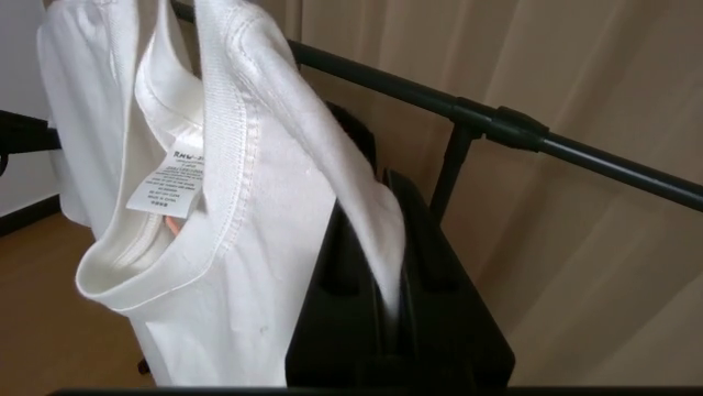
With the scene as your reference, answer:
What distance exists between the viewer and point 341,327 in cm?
7.5

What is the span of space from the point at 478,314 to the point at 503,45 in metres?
0.514

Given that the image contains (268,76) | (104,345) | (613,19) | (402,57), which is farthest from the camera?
(104,345)

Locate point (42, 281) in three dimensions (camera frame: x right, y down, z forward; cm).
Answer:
(-106.6, 28.3, 121.3)

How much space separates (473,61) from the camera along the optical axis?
52.4 cm

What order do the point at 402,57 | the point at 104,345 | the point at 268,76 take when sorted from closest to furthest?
the point at 268,76 < the point at 402,57 < the point at 104,345

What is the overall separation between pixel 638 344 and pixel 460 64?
561 millimetres

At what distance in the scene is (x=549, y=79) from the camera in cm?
47.8

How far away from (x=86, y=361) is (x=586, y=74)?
1.510m

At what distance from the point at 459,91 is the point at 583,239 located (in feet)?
1.018

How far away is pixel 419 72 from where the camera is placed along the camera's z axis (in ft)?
1.892

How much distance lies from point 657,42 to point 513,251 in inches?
14.94

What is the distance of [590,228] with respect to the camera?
1.813 ft

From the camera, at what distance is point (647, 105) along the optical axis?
0.433 meters

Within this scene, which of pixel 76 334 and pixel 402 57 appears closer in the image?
pixel 402 57

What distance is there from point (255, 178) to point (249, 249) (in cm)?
3.2

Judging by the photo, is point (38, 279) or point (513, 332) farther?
point (38, 279)

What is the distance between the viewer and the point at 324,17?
0.614m

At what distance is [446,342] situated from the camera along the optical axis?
7.0 centimetres

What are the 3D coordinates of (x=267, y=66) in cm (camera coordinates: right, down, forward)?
(-2.3, -3.7, 9.9)

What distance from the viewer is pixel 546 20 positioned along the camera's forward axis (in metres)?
0.448

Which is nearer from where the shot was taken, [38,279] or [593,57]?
[593,57]

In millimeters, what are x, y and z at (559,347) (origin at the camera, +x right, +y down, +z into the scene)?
(416, 292, 695)
